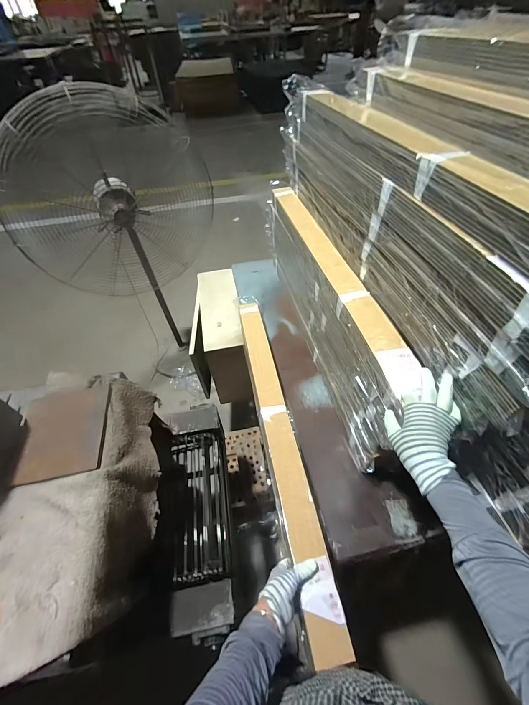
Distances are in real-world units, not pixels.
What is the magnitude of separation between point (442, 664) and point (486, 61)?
65.03 inches

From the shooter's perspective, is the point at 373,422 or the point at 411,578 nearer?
the point at 373,422

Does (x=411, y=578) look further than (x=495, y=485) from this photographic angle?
Yes

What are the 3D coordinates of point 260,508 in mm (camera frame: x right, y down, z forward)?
(-15, 647, 1245)

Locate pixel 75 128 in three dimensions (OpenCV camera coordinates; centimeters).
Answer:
(-64.5, -76.8, 102.5)

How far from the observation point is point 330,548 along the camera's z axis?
70.5 centimetres

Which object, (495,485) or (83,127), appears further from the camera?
(83,127)

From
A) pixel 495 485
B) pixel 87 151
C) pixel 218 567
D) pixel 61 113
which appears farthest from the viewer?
pixel 87 151

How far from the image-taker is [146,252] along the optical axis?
148.3 cm

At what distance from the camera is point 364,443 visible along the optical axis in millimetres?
752

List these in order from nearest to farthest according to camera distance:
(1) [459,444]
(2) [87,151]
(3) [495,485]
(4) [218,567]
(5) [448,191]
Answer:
1. (5) [448,191]
2. (3) [495,485]
3. (1) [459,444]
4. (4) [218,567]
5. (2) [87,151]

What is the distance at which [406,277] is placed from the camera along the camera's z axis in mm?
574

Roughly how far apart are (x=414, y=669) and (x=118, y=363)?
1984 mm

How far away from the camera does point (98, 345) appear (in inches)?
72.91

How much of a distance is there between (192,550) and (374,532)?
1.490 feet

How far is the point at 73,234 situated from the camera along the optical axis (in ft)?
4.043

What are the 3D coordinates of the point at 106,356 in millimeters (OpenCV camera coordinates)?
(-989, 28, 1880)

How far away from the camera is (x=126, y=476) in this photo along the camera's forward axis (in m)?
0.631

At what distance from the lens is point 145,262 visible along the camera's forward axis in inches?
60.75

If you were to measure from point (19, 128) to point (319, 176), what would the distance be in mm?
955

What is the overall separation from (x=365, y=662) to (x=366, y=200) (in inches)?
60.87

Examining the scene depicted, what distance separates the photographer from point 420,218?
0.503 metres

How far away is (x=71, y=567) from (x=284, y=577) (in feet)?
1.205
